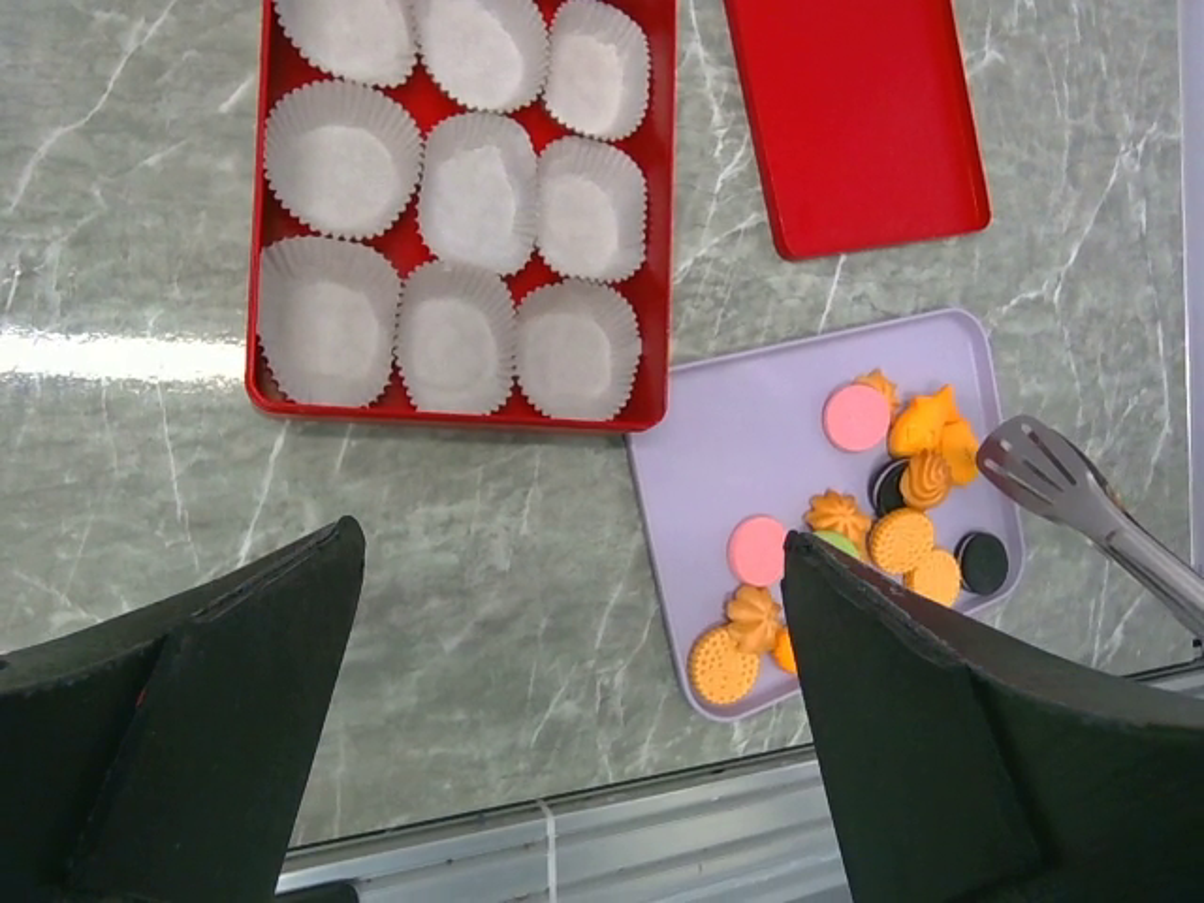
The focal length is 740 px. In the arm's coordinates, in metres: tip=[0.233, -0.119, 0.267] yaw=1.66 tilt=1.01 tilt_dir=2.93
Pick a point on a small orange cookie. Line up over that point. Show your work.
Small orange cookie: at (905, 535)
Going straight down, the gripper lands at: (381, 513)
Error right in the image ≈ 0.340 m
Error up in the image ≈ -0.013 m
Image right, in the arm's axes = (cos(yaw), sin(yaw)) = (cos(1.66), sin(1.66)) = (-0.089, 0.996)
Image up, in the arm's axes = (-sin(yaw), cos(yaw)) = (-0.996, -0.089)
Move = error right × image right + error up × image up = 0.340 × (-0.089, 0.996) + (-0.013) × (-0.996, -0.089) = (-0.017, 0.340) m
Target = tip + move = (0.233, -0.119) + (-0.017, 0.340) = (0.216, 0.221) m
Distance to move = √((-0.017)² + 0.340²) = 0.340 m
Already lined up (within 0.02 m)? 0.340 ≥ 0.02, so no
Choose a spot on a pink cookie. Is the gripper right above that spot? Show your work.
Pink cookie: at (858, 409)
Going straight down, the gripper lands at: (381, 513)
Error right in the image ≈ 0.304 m
Error up in the image ≈ 0.071 m
Image right, in the arm's axes = (cos(yaw), sin(yaw)) = (cos(1.66), sin(1.66)) = (-0.089, 0.996)
Image up, in the arm's axes = (-sin(yaw), cos(yaw)) = (-0.996, -0.089)
Move = error right × image right + error up × image up = 0.304 × (-0.089, 0.996) + 0.071 × (-0.996, -0.089) = (-0.098, 0.296) m
Target = tip + move = (0.233, -0.119) + (-0.098, 0.296) = (0.135, 0.177) m
Distance to move = √((-0.098)² + 0.296²) = 0.312 m
Lined up (within 0.02 m)? 0.312 ≥ 0.02, so no
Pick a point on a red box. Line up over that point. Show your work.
Red box: at (283, 66)
Going straight down, the gripper lands at: (381, 513)
Error right in the image ≈ -0.056 m
Error up in the image ≈ 0.218 m
Image right, in the arm's axes = (cos(yaw), sin(yaw)) = (cos(1.66), sin(1.66)) = (-0.089, 0.996)
Image up, in the arm's axes = (-sin(yaw), cos(yaw)) = (-0.996, -0.089)
Move = error right × image right + error up × image up = -0.056 × (-0.089, 0.996) + 0.218 × (-0.996, -0.089) = (-0.212, -0.075) m
Target = tip + move = (0.233, -0.119) + (-0.212, -0.075) = (0.021, -0.194) m
Distance to move = √((-0.212)² + (-0.075)²) = 0.225 m
Already lined up (within 0.02 m)? 0.225 ≥ 0.02, so no
